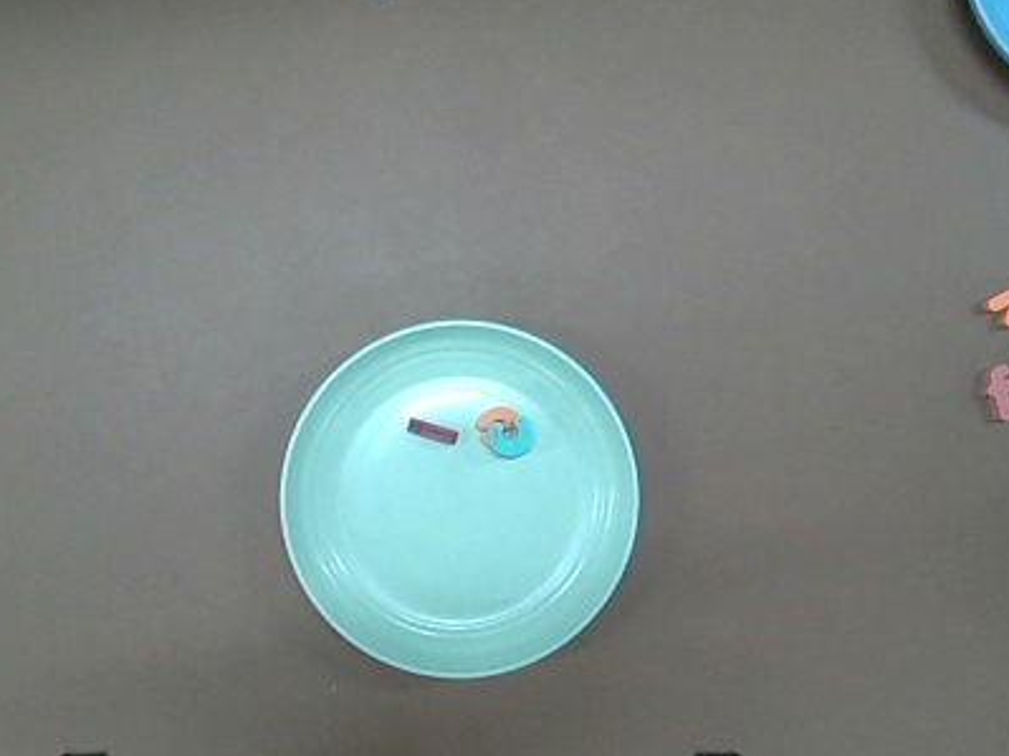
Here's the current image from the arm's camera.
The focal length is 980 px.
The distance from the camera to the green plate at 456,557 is 56 centimetres.
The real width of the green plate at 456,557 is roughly 20 centimetres.
